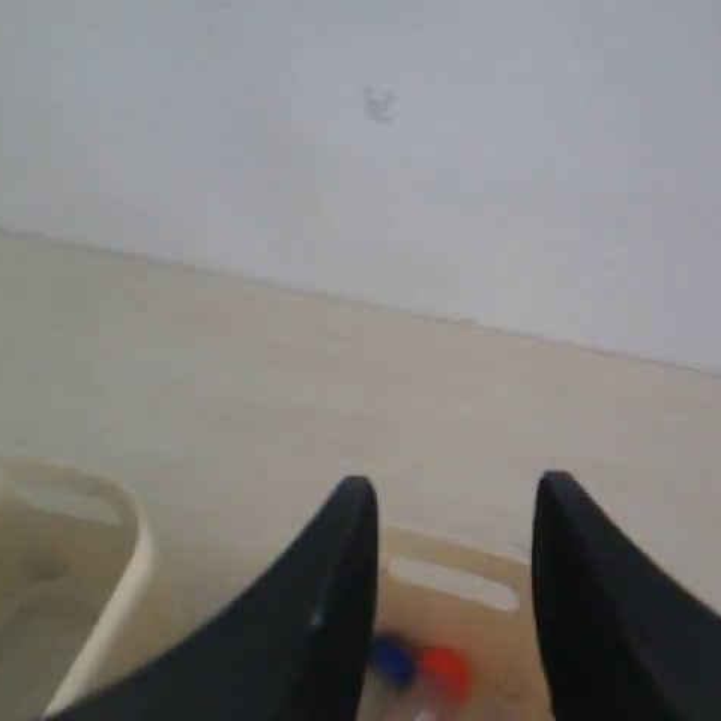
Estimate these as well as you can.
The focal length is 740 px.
Robot, is the blue cap @ (388, 655) under 0.8 meters from your finger tips? Reply YES or NO. YES
which direction should the robot hand go, and how much, to face the orange cap @ (446, 667) straight on
Tell me briefly. 0.003 meters to the left and 0.301 meters down.
From the tips of the fingers, how far forward along the approach axis is the orange cap @ (446, 667)? Tell me briefly. Estimated 0.273 meters.
